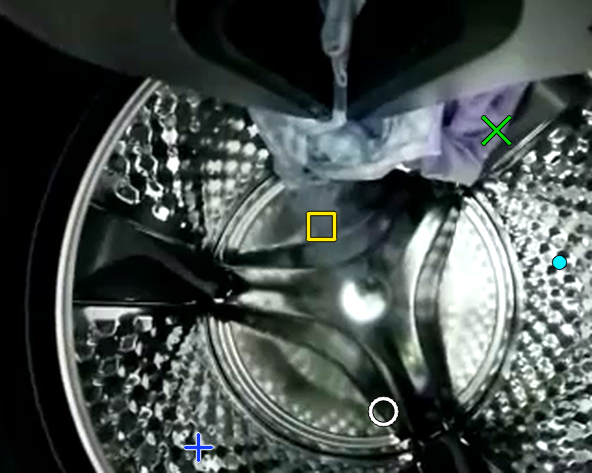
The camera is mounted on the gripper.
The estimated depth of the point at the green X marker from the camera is 24.1 cm.
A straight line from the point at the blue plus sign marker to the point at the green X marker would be 47.9 cm long.
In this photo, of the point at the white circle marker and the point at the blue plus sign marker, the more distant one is the point at the white circle marker.
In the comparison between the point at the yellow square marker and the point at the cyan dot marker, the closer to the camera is the point at the cyan dot marker.
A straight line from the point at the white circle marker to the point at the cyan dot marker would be 36.1 cm long.
